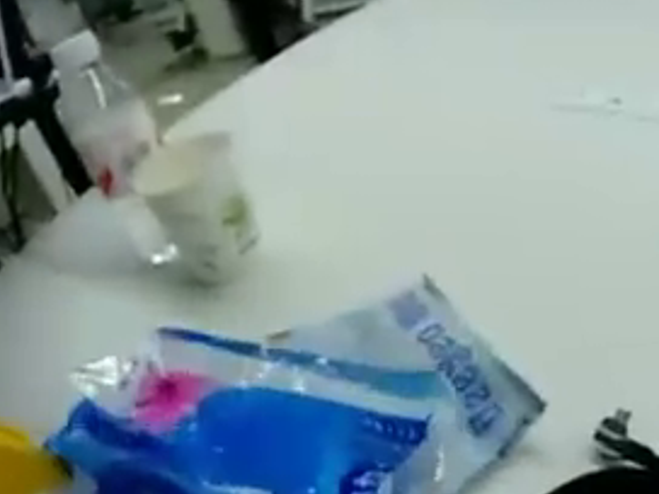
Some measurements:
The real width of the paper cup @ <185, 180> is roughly 5.4 cm.
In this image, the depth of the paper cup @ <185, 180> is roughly 28.4 cm.
